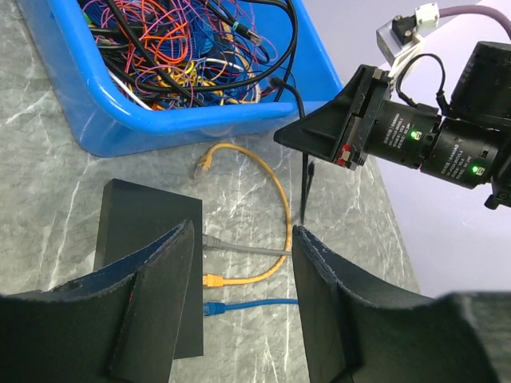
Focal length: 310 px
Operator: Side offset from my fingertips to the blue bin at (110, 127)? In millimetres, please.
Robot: Left by 111 mm
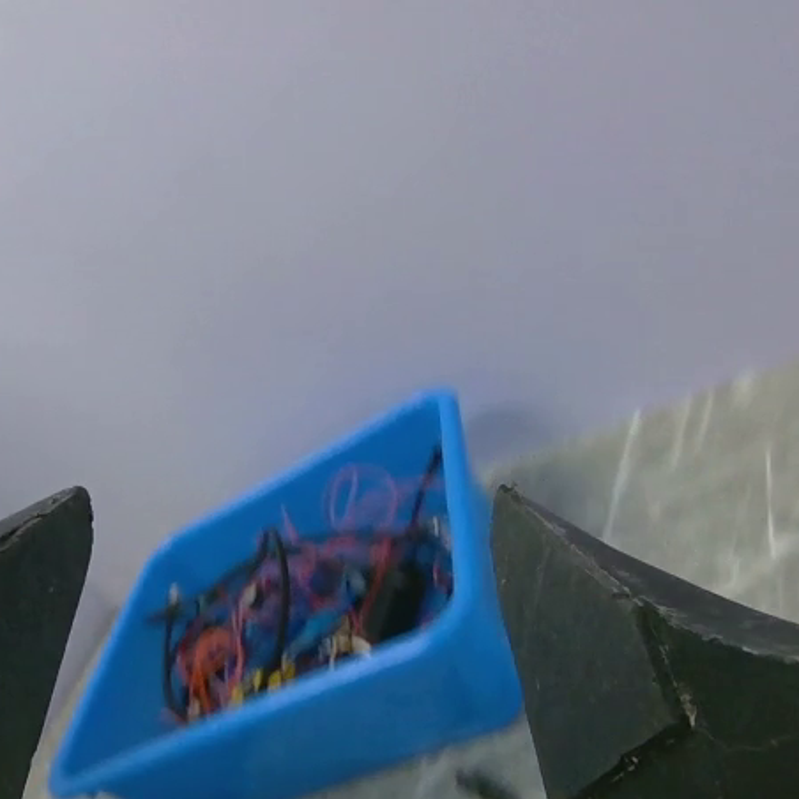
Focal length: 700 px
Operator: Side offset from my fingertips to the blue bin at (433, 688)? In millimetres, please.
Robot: Right by 81 mm
